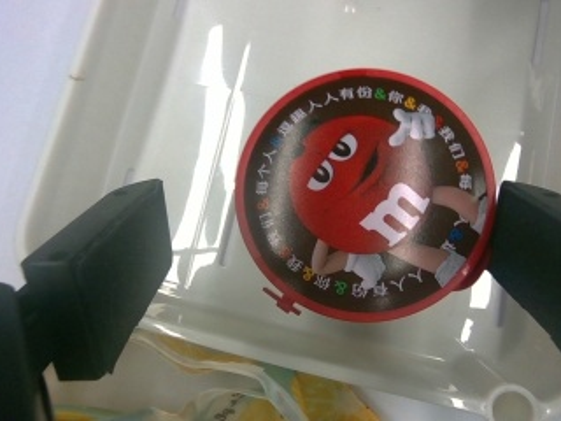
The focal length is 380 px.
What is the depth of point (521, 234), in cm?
8.1
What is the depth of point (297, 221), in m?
0.093
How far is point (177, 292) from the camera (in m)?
0.172
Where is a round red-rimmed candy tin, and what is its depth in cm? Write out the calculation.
Position in the image: (367, 176)
Opposite edges: (365, 69), (365, 320)
Span in the image = 320 - 69 = 251 px
Real span: about 6.4 cm
Depth = focal length * real span / span in the image = 380 * 6.4 / 251 = 9.7 cm
